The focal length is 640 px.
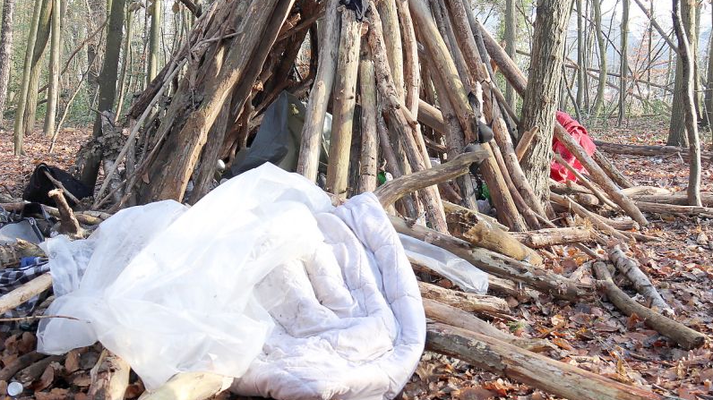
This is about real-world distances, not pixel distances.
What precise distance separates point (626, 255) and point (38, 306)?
359cm

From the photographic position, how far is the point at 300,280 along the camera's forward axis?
9.09 ft

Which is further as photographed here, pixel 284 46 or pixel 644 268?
pixel 284 46

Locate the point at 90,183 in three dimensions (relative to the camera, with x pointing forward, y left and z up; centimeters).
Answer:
(541, 228, 14)

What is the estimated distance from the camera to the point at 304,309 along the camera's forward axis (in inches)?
107

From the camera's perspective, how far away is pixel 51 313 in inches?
100

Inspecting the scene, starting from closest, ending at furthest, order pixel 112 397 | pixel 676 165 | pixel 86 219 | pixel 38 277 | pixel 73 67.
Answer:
pixel 112 397 < pixel 38 277 < pixel 86 219 < pixel 676 165 < pixel 73 67

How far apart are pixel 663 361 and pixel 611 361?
0.25m

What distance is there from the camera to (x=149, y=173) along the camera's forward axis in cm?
465

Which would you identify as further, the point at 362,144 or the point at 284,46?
the point at 284,46

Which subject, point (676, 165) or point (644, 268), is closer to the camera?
point (644, 268)

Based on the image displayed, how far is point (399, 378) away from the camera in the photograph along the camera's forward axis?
2527 millimetres

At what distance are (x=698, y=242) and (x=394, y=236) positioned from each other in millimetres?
2980

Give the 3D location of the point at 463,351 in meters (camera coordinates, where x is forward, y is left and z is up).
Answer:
(2.67, -0.45, -0.63)

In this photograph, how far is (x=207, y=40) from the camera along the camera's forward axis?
475cm

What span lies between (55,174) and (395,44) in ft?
9.38

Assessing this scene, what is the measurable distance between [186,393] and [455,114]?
10.9 ft

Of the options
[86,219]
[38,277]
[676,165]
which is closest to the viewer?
[38,277]

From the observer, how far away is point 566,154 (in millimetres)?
5871

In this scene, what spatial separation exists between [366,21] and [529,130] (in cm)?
153

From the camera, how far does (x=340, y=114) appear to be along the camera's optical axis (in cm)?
429

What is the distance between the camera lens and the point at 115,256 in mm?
2857

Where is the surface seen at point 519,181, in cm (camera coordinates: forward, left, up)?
(484, -123, 14)
